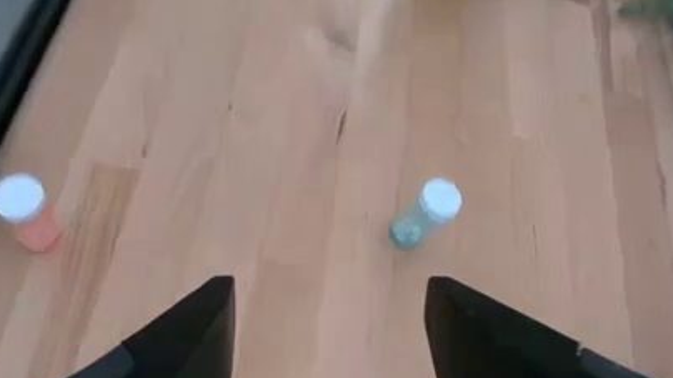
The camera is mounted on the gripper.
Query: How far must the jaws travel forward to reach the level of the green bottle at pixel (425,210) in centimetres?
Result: roughly 22.8 cm
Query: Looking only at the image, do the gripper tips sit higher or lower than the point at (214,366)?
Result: higher
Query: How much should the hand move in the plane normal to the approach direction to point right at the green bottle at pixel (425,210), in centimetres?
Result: 8.0 cm right, 6.2 cm down
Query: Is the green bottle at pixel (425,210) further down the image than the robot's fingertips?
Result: no
